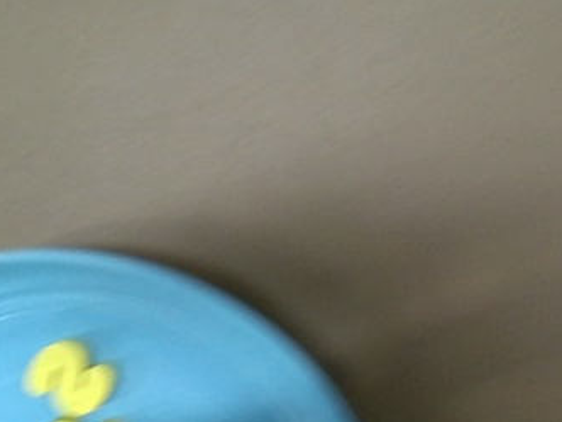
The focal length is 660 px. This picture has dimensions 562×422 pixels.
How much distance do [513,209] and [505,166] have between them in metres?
0.014

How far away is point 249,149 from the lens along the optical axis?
20.5 cm

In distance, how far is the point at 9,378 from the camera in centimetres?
20.5

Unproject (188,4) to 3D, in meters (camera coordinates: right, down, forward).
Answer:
(-0.027, -0.060, 0.203)

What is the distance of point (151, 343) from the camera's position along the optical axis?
0.660 ft

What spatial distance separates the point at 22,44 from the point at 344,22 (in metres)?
0.096

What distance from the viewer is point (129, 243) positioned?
0.680 feet

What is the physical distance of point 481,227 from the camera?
0.676 ft

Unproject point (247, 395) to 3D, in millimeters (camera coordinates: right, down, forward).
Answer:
(-10, 57, 200)

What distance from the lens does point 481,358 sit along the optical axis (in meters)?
0.208

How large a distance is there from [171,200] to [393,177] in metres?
0.069

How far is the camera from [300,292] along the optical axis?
0.681 feet

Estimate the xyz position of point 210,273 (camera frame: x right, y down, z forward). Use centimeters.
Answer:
(-2.2, 2.0, 20.8)

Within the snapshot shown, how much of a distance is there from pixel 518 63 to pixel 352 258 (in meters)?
0.077

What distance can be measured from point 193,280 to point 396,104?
8.3cm

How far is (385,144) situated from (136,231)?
8.2 cm

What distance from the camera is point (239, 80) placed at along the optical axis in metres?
0.204

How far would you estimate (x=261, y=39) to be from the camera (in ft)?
0.667
